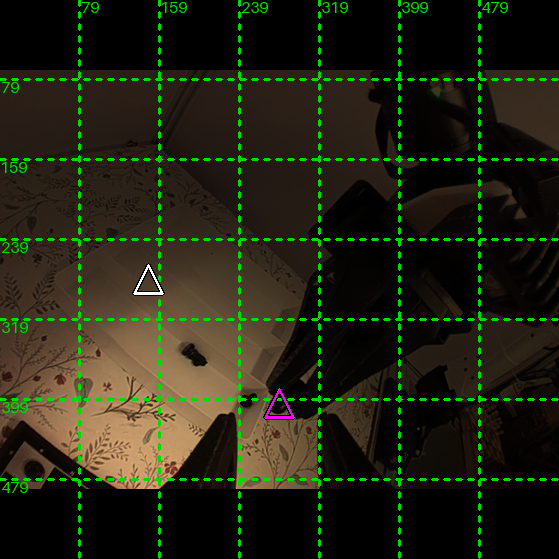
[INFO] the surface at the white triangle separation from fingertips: 0.33 m
